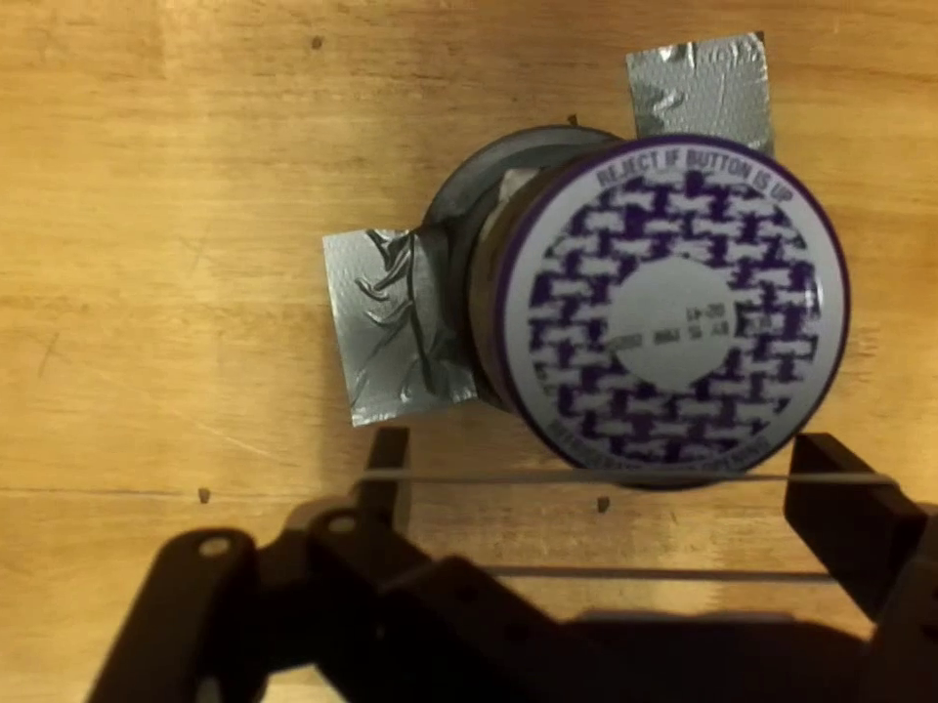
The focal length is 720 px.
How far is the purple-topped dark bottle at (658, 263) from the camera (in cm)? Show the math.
True span ≈ 6.4 cm
Opposite edges: (657, 470), (660, 137)
Apparent span = √((660 − 657)² + (470 − 137)²) = 333 px
Depth = focal length × true span ÷ apparent span = 720 × 6.4 ÷ 333 = 13.8 cm
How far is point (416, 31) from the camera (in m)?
0.246
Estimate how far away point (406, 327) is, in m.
0.263
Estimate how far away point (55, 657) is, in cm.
29.2
